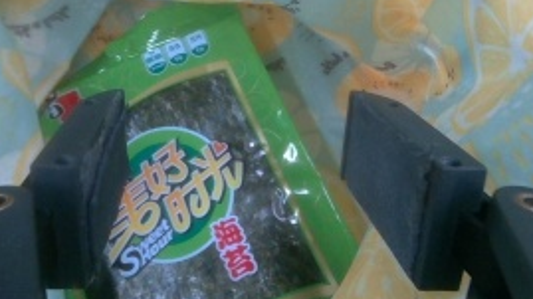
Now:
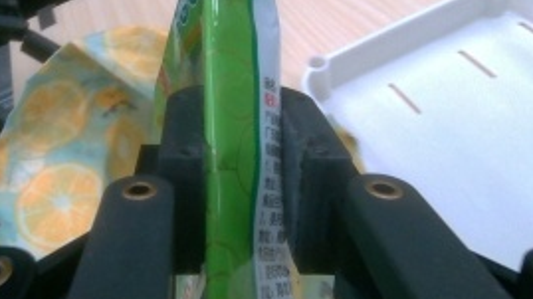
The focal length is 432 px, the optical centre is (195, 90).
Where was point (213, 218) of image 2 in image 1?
moved
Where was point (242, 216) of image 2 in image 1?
moved
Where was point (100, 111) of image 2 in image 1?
out of view
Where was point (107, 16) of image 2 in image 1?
out of view
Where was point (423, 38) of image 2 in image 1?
out of view
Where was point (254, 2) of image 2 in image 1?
moved
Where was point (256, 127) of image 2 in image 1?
moved
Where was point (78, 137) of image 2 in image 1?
out of view
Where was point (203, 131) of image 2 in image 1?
moved
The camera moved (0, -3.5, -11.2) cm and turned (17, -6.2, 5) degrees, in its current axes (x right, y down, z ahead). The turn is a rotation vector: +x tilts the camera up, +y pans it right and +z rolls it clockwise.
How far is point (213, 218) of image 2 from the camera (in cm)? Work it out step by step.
In image 1: it moved, so can't triangulate
Estimated depth ~ 7.8 cm
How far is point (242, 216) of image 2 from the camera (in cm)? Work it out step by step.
In image 1: it moved, so can't triangulate
Estimated depth ~ 7.9 cm
